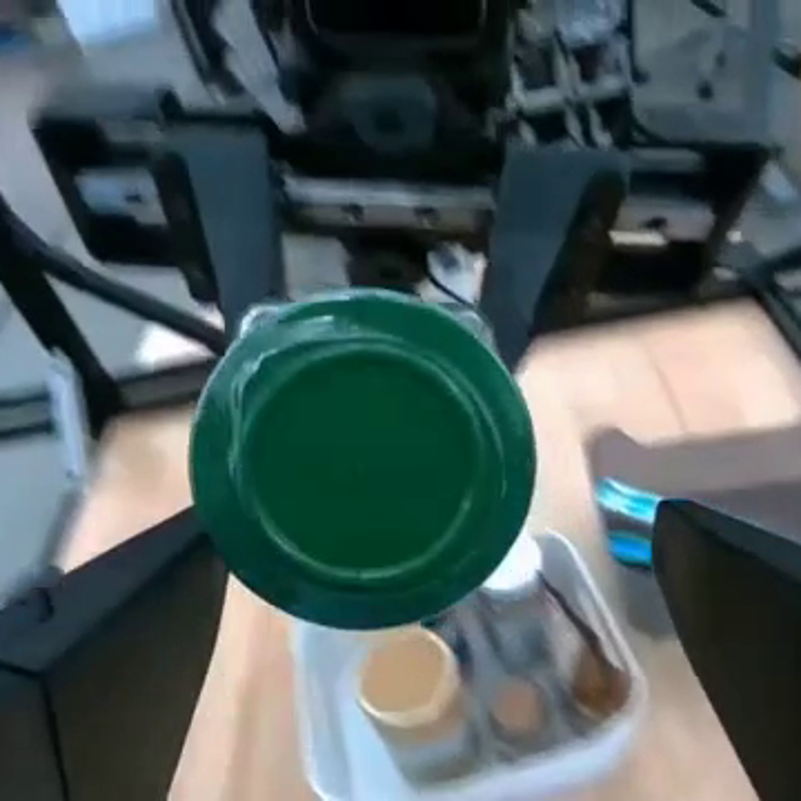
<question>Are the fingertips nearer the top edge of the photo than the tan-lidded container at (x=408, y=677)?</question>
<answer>Yes.</answer>
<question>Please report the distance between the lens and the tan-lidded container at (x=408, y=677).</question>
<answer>0.404 meters.</answer>
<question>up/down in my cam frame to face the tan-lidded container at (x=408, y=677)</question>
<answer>Down.</answer>
